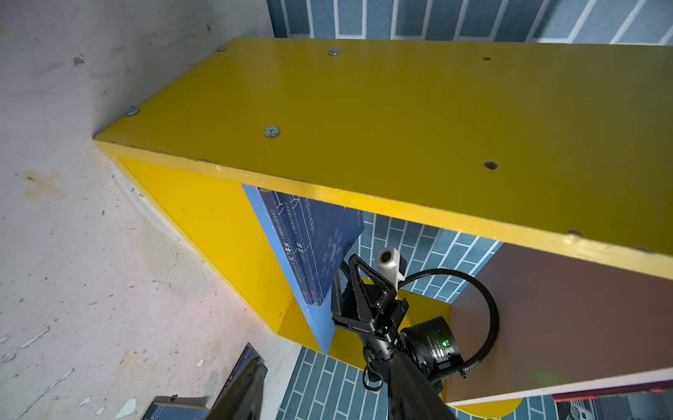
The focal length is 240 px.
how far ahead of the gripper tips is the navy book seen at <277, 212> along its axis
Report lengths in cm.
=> ~8.6 cm.
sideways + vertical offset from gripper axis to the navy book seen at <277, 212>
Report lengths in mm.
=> Left 36 mm, up 22 mm.
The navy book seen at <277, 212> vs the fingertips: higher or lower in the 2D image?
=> Higher.
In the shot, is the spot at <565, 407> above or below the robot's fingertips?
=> Below.
